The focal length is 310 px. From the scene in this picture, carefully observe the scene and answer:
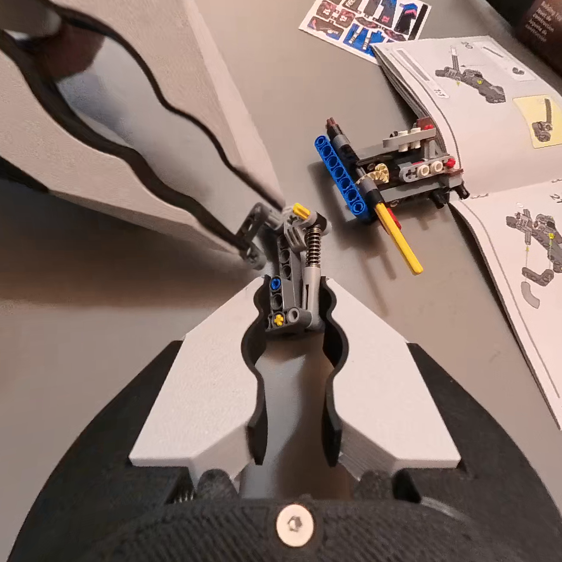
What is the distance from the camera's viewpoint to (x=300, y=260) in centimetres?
14.9

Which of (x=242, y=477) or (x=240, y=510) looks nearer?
(x=240, y=510)

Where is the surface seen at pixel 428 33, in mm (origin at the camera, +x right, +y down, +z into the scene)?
(111, -183, 248)

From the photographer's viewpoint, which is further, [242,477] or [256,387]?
[242,477]

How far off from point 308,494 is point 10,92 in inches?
6.58

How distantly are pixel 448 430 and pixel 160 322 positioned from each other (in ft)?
0.411

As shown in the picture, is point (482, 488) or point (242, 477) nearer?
point (482, 488)

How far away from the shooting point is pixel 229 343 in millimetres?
92

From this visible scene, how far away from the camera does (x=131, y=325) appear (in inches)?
5.73

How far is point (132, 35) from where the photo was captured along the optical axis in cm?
9.1

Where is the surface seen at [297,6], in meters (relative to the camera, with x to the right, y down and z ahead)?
(0.013, -0.193, 0.241)

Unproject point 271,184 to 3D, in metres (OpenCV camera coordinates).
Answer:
(-0.003, -0.035, 0.121)

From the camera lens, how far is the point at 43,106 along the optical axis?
95mm

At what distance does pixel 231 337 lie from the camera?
3.71 inches

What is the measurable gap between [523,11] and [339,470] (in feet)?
1.132

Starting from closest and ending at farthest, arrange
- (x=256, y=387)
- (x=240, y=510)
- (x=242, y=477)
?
(x=240, y=510) < (x=256, y=387) < (x=242, y=477)

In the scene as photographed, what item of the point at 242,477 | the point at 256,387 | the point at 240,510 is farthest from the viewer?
the point at 242,477

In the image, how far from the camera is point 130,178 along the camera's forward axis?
0.346 feet

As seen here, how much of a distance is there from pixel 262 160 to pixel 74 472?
104 millimetres

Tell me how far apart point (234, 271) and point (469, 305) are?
0.422ft

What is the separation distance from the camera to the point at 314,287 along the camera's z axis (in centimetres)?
13.2

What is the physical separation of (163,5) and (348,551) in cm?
12.7

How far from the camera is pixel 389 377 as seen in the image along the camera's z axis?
7.8cm
